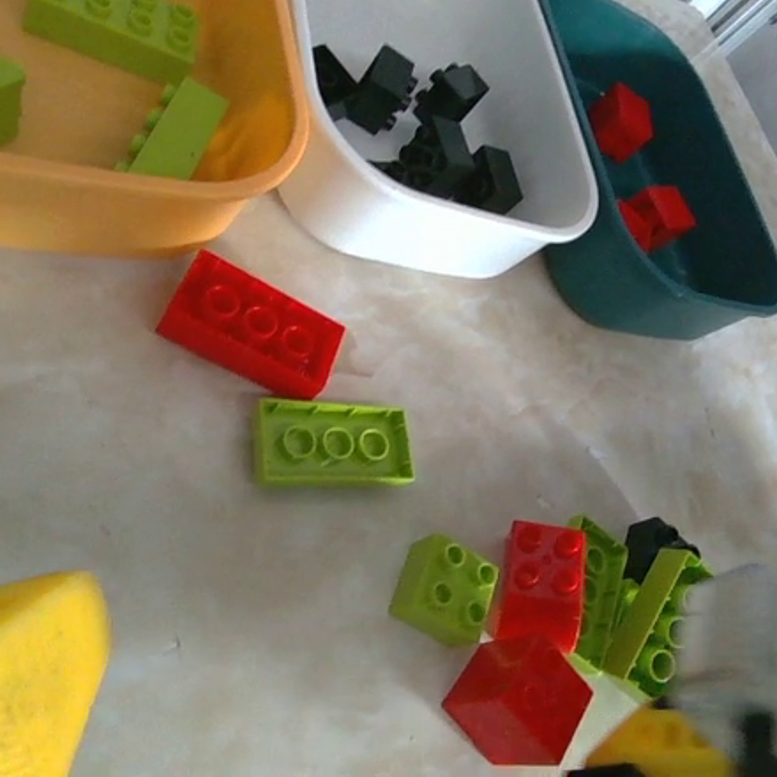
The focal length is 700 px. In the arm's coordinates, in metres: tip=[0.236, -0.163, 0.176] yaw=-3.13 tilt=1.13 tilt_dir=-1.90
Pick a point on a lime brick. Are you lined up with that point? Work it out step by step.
Lime brick: at (338, 440)
Going straight down, the gripper lands at: (137, 712)
Gap right in the picture ≈ 0.050 m
Gap up in the picture ≈ 0.099 m
Picture right, in the arm's axes = (cos(yaw), sin(yaw)) = (cos(-3.13), sin(-3.13)) = (-1.000, -0.012)
Picture up, in the arm's axes = (-sin(yaw), cos(yaw)) = (0.012, -1.000)
Move = gap right × picture right + gap up × picture up = 0.050 × (-1.000, -0.012) + 0.099 × (0.012, -1.000) = (-0.049, -0.100) m
Goal = tip + move = (0.236, -0.163) + (-0.049, -0.100) = (0.187, -0.263) m
Distance to move = √((-0.049)² + (-0.100)²) = 0.111 m
Lined up (within 0.02 m)? 0.111 ≥ 0.02, so no
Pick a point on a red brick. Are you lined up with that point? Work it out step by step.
Red brick: at (251, 322)
Going straight down, the gripper lands at: (137, 712)
Gap right in the picture ≈ 0.006 m
Gap up in the picture ≈ 0.133 m
Picture right, in the arm's axes = (cos(yaw), sin(yaw)) = (cos(-3.13), sin(-3.13)) = (-1.000, -0.012)
Picture up, in the arm's axes = (-sin(yaw), cos(yaw)) = (0.012, -1.000)
Move = gap right × picture right + gap up × picture up = 0.006 × (-1.000, -0.012) + 0.133 × (0.012, -1.000) = (-0.004, -0.133) m
Goal = tip + move = (0.236, -0.163) + (-0.004, -0.133) = (0.232, -0.296) m
Distance to move = √((-0.004)² + (-0.133)²) = 0.133 m
Lined up (within 0.02 m)? 0.133 ≥ 0.02, so no
